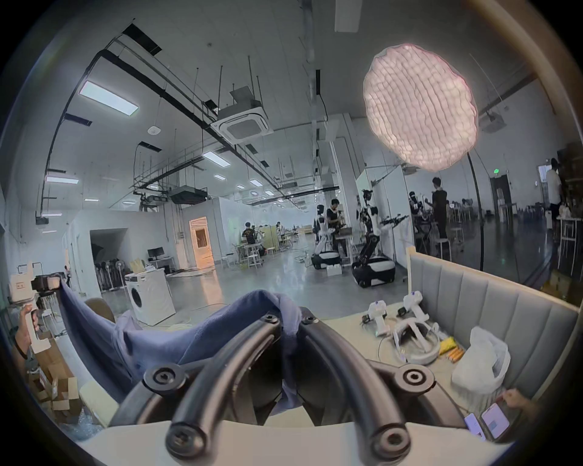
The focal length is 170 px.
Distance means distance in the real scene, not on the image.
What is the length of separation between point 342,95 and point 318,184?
411.1 centimetres

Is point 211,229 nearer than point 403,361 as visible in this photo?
No

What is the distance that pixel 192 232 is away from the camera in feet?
22.301

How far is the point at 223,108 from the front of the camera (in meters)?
2.576

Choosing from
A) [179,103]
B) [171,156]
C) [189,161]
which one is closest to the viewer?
[179,103]

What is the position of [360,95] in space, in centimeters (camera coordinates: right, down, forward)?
(228.0, -459.7, 424.2)

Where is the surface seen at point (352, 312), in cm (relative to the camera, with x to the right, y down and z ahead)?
(72.9, 95.6, 185.7)

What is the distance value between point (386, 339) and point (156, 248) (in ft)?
26.644

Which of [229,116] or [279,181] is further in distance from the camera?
[279,181]

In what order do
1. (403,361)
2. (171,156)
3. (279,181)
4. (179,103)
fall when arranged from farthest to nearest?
(279,181) → (171,156) → (179,103) → (403,361)

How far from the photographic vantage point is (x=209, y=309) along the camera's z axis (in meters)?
2.563

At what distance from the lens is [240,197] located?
760.9cm

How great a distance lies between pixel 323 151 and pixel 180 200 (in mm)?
6532

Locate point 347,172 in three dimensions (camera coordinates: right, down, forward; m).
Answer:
(1.995, -2.180, 5.735)

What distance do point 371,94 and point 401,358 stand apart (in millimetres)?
1559

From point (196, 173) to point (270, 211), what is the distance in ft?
12.938

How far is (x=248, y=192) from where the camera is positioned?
760.0 cm

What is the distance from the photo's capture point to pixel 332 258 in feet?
12.868

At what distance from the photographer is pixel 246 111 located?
96.38 inches

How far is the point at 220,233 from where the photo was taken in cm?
667.5

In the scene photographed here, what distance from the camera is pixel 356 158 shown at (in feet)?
18.466

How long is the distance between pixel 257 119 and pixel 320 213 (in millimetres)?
2565

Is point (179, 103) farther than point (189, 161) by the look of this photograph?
No
